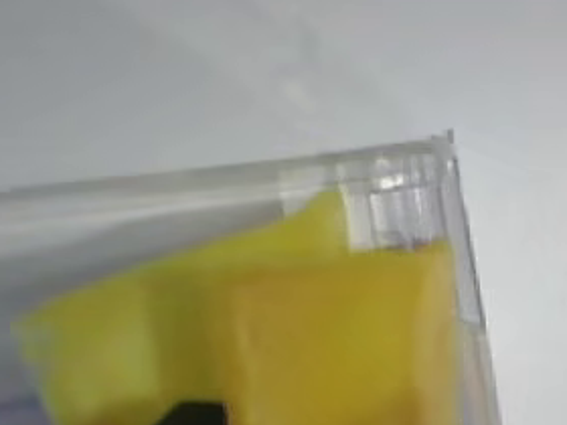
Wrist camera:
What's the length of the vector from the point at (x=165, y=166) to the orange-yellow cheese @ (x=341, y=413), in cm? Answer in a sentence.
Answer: The real-world distance between the point at (x=165, y=166) and the orange-yellow cheese @ (x=341, y=413) is approximately 9.6 centimeters.
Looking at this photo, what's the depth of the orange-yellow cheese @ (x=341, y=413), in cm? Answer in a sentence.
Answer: The z-distance from the camera to the orange-yellow cheese @ (x=341, y=413) is 12.5 centimeters.
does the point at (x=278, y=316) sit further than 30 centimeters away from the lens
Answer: Nope
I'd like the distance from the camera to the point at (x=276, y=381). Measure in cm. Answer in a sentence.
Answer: The estimated depth of the point at (x=276, y=381) from the camera is 12.5 centimeters.
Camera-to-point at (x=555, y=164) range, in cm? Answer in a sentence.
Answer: From the viewpoint of this photo, the point at (x=555, y=164) is 20.5 centimeters away.
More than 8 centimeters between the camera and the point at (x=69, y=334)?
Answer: Yep
